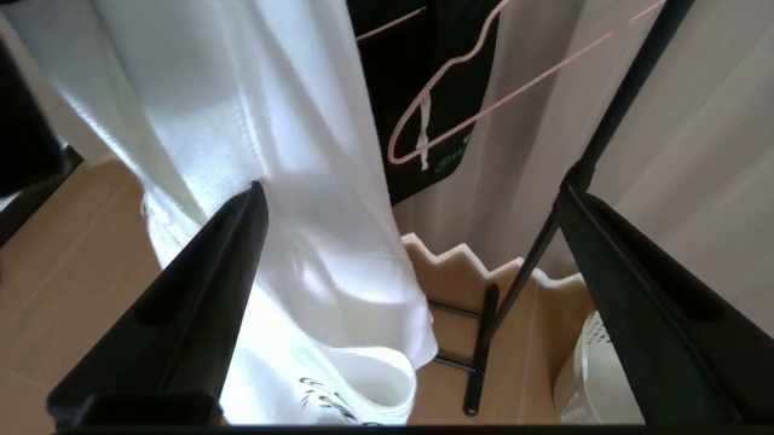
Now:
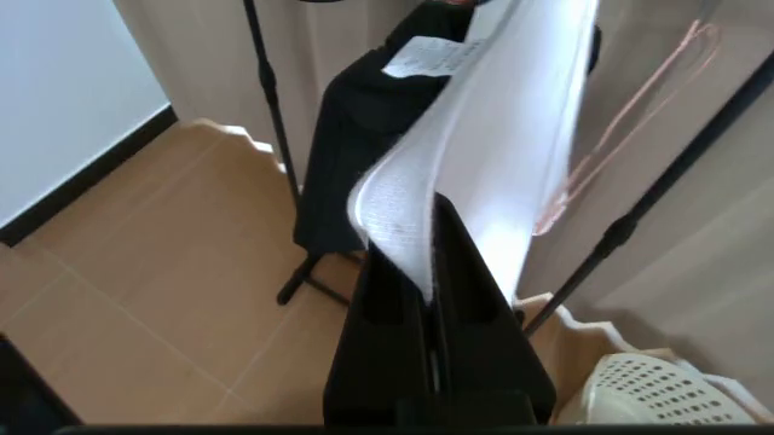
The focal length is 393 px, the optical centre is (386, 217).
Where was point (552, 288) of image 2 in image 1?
[521, 252]
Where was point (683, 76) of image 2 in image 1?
out of view
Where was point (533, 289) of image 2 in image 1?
[503, 257]
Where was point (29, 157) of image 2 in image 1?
out of view
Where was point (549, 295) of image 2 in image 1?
[520, 260]
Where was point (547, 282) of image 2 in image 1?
[514, 246]
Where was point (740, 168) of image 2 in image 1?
[688, 82]
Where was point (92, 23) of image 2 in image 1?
out of view
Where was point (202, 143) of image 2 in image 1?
[117, 180]
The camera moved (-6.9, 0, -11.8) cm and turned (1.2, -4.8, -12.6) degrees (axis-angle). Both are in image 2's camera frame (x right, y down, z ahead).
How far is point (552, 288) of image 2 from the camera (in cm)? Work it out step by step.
In image 1: (521, 252)
Lens distortion: small
Without the rotation = (521, 252) rotated by (-1.2, 4.8, 12.6) degrees = (547, 295)
Disparity in y = 295 - 288 = 7 px, too small to triangulate
Estimated depth ≈ 131.9 cm
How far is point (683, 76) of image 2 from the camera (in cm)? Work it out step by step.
In image 1: out of view, so can't triangulate
Estimated depth ≈ 64.7 cm
